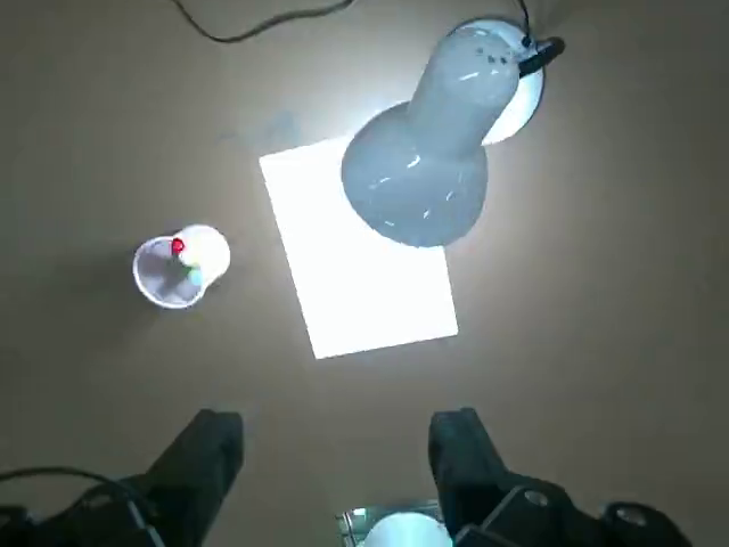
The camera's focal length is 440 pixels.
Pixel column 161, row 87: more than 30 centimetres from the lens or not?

Yes

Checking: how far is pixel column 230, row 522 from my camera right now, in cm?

About 75.9 centimetres

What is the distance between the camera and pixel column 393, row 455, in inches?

About 27.7 inches

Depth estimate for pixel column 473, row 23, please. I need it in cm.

About 51.5 centimetres

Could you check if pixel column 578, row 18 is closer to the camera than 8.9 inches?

No

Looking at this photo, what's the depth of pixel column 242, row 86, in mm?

About 545 millimetres

